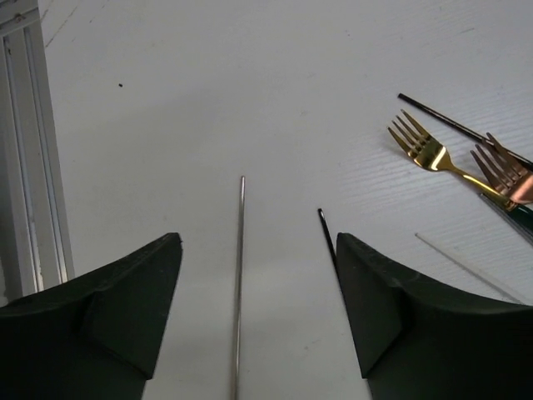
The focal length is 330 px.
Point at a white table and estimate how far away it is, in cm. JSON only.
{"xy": [251, 83], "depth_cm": 29.8}
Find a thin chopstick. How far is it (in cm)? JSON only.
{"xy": [240, 276], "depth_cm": 27.6}
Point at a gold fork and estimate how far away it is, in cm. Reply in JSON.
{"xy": [425, 150], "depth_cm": 25.4}
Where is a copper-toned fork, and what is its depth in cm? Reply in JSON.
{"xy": [504, 171], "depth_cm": 24.1}
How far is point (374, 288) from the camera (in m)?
0.096
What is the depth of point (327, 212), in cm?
26.8
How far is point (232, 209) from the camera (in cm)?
28.5
